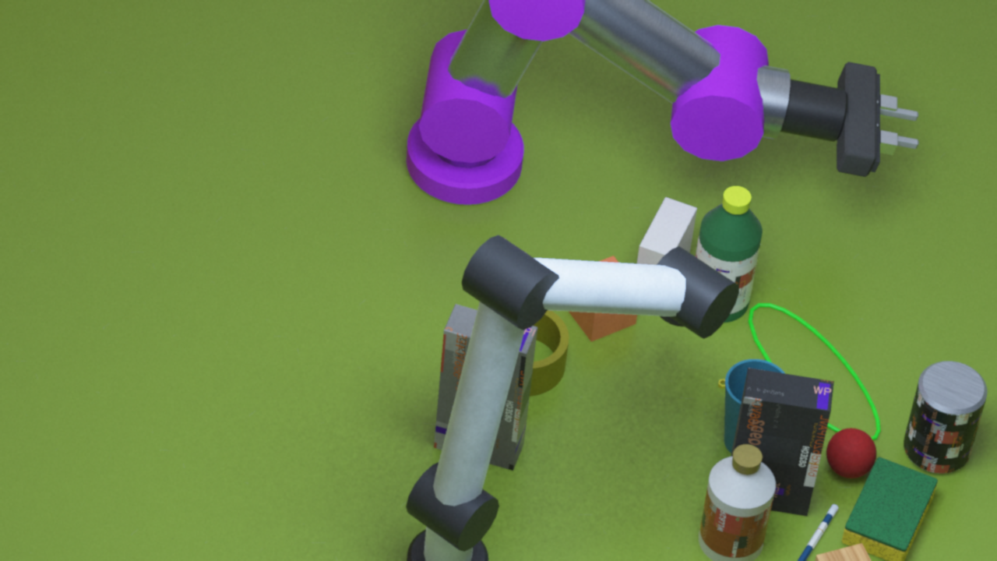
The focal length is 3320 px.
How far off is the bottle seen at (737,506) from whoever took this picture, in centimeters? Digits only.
343

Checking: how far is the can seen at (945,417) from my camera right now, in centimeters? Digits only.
353

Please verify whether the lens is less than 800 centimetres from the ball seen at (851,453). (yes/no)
Yes.

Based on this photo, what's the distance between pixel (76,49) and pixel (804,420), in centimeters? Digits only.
105

